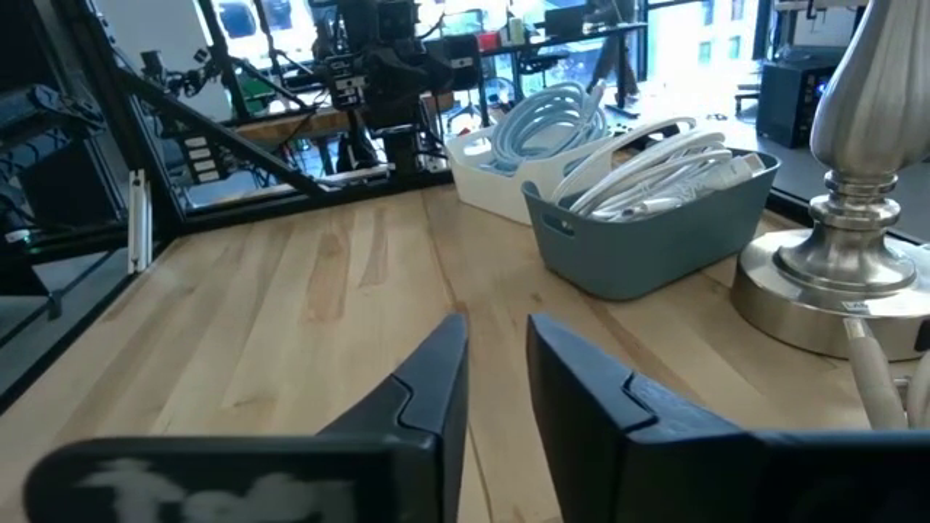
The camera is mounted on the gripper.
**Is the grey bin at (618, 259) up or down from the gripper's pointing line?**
down

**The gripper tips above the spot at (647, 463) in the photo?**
yes

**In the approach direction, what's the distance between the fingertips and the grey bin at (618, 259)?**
24.1 centimeters

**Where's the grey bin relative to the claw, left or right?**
right

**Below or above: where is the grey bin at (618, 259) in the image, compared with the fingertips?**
above

